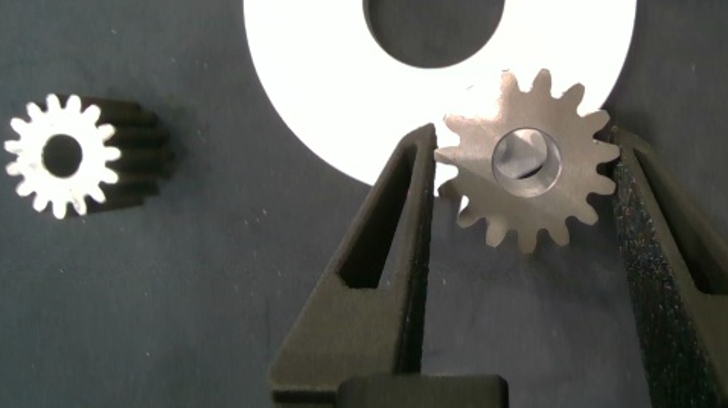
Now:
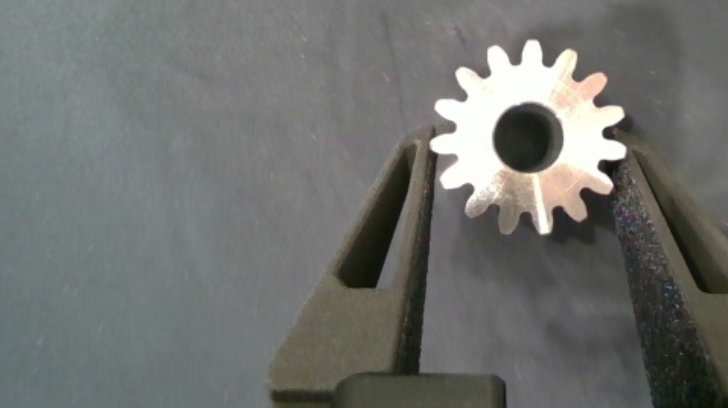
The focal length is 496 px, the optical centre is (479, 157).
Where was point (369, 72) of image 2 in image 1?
[2, 135]
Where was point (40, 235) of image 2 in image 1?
out of view
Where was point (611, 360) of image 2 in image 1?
[202, 319]
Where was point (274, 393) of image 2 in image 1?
on the gripper
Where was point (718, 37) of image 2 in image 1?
[221, 72]
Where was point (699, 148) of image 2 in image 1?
[226, 150]
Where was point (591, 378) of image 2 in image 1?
[192, 336]
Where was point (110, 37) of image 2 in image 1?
out of view
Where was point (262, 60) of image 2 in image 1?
out of view
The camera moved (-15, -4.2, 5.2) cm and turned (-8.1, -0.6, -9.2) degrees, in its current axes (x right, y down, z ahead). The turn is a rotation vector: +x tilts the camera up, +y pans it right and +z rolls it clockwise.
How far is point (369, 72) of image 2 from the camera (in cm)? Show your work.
In image 1: (2, 135)
Lens distortion: small
Corrected for the turn = (2, 135) rotated by (8.1, 0.6, 9.2) degrees = (14, -13)
Parallax in x = 14 - 369 = -355 px
Pixels from centre = 14 - 479 = -465 px
Depth = (focal length * move right - pixels from centre * move ahead) / parallax = (496 * (-15) - (-465) * 5.2) / (-355) = (-7440 - (-2418)) / (-355) = -5022 / (-355) = 14.1 cm
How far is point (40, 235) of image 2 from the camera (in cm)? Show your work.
In image 1: out of view, so can't triangulate
Estimated depth: about 15.7 cm
